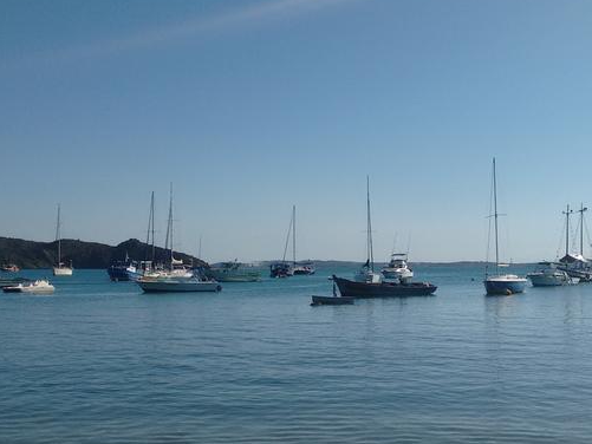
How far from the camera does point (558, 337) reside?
108ft

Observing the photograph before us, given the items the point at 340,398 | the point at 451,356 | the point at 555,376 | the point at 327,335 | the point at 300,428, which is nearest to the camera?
the point at 300,428

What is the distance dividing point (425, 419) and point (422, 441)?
1970 mm

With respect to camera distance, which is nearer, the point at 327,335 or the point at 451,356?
the point at 451,356

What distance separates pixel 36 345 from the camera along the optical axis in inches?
1257

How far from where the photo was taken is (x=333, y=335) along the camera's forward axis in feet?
114

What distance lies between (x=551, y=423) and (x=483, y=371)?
7.83 meters

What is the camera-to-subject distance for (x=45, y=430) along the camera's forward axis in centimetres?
1407

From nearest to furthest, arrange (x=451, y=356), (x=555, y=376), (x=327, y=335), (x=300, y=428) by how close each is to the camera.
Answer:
(x=300, y=428)
(x=555, y=376)
(x=451, y=356)
(x=327, y=335)

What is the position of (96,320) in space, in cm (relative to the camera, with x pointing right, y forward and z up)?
(-1316, 4756, -662)

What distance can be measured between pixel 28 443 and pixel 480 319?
36059 millimetres

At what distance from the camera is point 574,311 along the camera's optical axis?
51453 millimetres

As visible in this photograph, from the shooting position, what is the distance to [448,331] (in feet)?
121

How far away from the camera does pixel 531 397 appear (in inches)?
669

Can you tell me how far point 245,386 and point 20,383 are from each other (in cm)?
668

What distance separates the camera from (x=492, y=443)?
1226 cm

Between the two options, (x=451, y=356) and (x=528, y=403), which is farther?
(x=451, y=356)

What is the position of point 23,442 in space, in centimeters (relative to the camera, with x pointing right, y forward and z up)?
(-498, 1307, -405)

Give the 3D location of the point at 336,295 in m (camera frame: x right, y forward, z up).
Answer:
(3.98, 68.62, -7.26)

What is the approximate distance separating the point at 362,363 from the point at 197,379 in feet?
20.2

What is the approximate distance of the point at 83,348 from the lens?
30.3 m

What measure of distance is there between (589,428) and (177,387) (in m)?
10.8

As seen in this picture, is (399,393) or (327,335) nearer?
(399,393)
